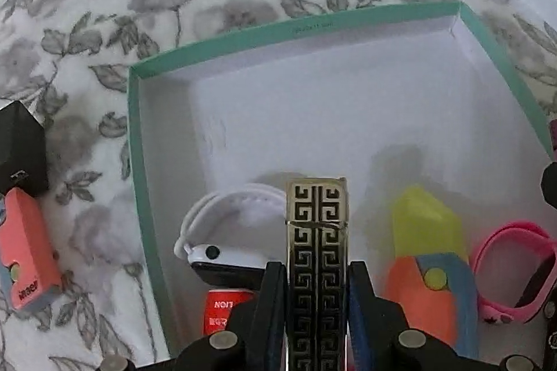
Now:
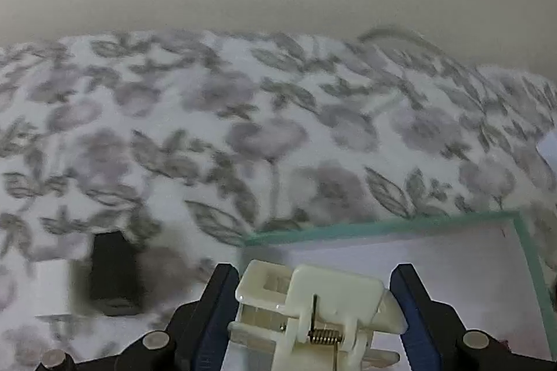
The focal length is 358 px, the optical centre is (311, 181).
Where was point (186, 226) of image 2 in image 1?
[90, 89]
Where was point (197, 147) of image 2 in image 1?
[101, 20]
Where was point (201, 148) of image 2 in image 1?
[104, 19]
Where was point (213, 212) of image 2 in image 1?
[116, 68]
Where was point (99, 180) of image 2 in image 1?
[13, 82]
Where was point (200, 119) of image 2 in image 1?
out of view
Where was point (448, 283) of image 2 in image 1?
[394, 85]
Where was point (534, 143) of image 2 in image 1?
out of view
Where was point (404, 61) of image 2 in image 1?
out of view
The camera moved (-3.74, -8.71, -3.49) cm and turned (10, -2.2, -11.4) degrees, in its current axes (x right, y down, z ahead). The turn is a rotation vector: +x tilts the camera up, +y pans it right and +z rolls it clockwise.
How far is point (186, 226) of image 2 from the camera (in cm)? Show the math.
Match in image 1: (90, 89)
Lens distortion: too large to triangulate
Estimated depth: about 25.5 cm
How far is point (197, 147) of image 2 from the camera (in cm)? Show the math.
Match in image 1: (101, 20)
Lens distortion: too large to triangulate
Estimated depth: about 29.1 cm
